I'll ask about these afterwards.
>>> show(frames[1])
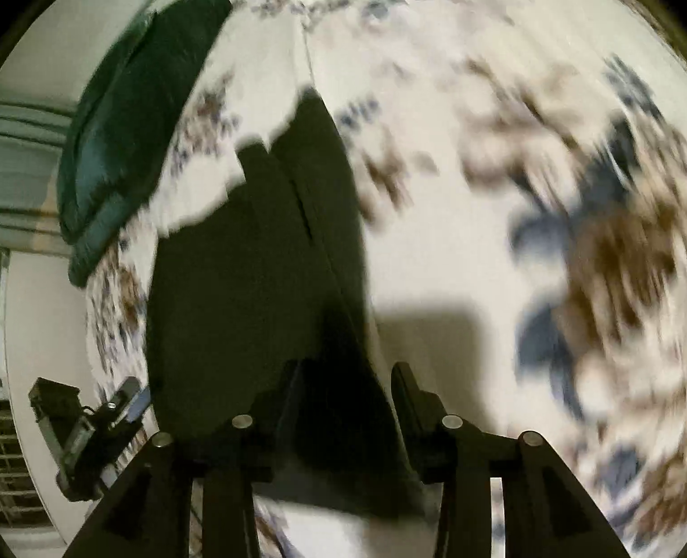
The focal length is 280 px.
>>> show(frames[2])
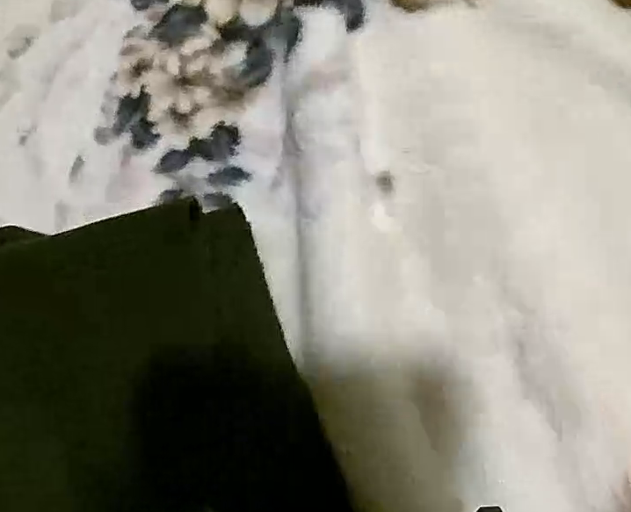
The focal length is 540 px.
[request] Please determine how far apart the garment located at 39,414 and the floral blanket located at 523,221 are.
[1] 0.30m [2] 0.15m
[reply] [2]
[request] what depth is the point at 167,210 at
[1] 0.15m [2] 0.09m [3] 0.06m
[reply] [1]
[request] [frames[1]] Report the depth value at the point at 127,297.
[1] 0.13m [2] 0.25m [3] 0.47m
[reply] [3]
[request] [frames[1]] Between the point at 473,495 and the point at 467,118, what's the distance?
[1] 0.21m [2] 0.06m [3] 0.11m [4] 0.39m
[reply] [1]
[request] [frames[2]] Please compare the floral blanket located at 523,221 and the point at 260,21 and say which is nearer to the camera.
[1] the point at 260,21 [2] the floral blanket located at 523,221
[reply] [2]
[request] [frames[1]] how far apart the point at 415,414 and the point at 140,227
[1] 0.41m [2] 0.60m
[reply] [2]
